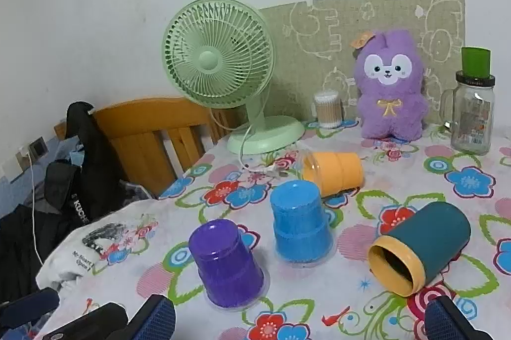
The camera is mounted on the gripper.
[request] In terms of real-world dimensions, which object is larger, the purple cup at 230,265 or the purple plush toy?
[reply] the purple plush toy
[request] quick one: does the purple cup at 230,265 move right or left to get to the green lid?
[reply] right
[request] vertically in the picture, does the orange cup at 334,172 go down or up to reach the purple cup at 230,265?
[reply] down
